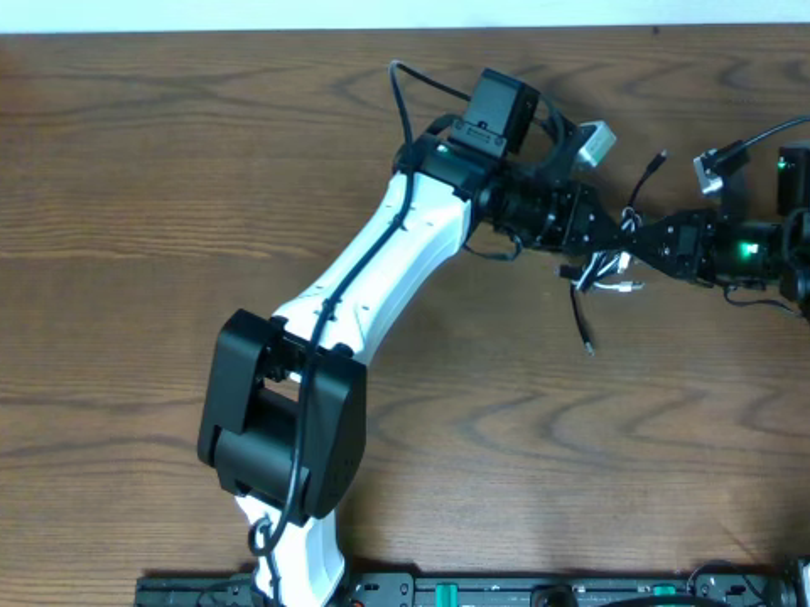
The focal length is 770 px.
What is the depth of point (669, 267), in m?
0.733
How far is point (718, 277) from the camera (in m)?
0.722
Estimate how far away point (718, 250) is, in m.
0.707
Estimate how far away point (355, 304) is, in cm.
50.1
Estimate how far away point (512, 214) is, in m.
0.696
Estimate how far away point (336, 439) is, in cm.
46.8
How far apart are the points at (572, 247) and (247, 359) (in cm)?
33.3
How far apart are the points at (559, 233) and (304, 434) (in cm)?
32.9
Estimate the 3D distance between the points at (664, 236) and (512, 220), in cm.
18.1
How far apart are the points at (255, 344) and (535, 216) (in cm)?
31.8
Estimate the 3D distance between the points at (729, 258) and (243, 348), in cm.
44.1
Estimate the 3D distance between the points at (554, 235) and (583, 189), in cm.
5.0
